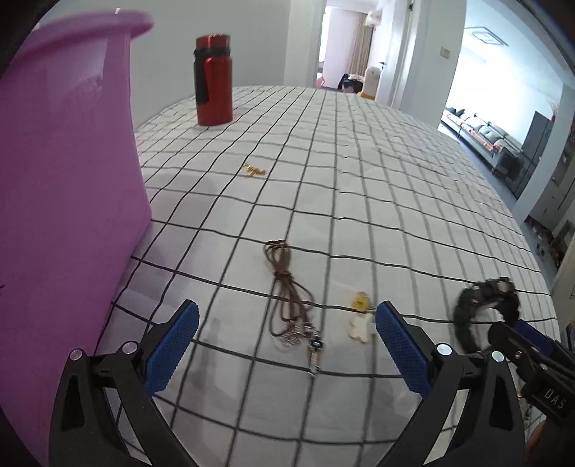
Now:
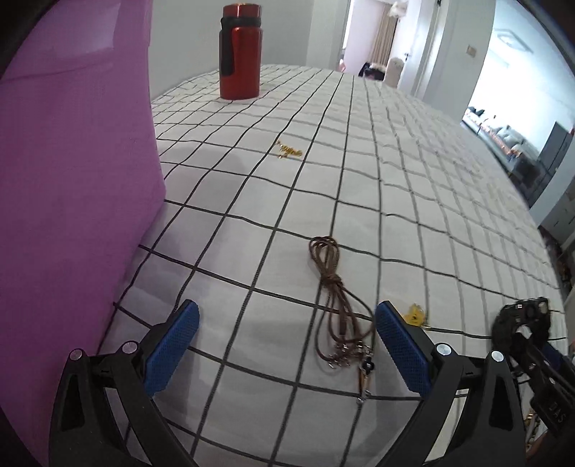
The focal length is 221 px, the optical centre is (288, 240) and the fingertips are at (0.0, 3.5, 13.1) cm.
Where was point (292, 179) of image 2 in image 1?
[256, 195]
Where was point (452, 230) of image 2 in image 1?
[406, 226]
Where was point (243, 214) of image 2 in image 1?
[214, 227]
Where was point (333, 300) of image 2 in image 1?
[284, 291]
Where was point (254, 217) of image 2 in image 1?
[223, 229]
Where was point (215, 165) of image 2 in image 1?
[191, 188]
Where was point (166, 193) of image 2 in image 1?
[152, 213]
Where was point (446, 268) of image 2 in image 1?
[398, 260]
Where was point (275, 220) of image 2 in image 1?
[239, 231]
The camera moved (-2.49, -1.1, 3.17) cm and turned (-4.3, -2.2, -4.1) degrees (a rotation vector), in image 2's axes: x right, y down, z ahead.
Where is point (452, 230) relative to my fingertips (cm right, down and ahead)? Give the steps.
In image 1: (406, 226)
Lens distortion: too large to triangulate
Depth by eye: about 17.5 cm
Right of the camera: about 16.3 cm
Down from the camera: about -1.0 cm
From the fingertips = (right, down, depth) - fingertips = (16.3, -1.0, 17.5) - (0.0, 3.5, 13.1) = (16.3, -4.5, 4.4) cm
If I closed now, would that point be between the fingertips? no
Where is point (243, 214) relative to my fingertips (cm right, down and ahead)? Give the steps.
In image 1: (214, 227)
Lens distortion: too large to triangulate
Depth by eye: about 15.9 cm
Right of the camera = (x - centre x) * depth / focal length = (243 - 288) * 15.9 / 221 = -3.2 cm
Down from the camera = (y - centre y) * depth / focal length = (214 - 240) * 15.9 / 221 = -1.9 cm
From the fingertips = (right, down, depth) - fingertips = (-3.2, -1.9, 15.9) - (0.0, 3.5, 13.1) = (-3.2, -5.4, 2.8) cm
If I closed now, would that point be between the fingertips? no
